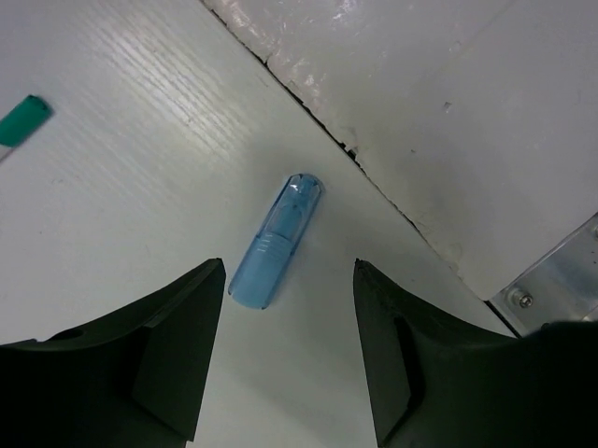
Question: Would the metal bracket at (551, 275) appear on the left or right if this photo were shown unmirrored?
Answer: right

Question: If this photo were flipped left-to-right, on which side would the metal bracket at (551, 275) appear, right or left?
Answer: left

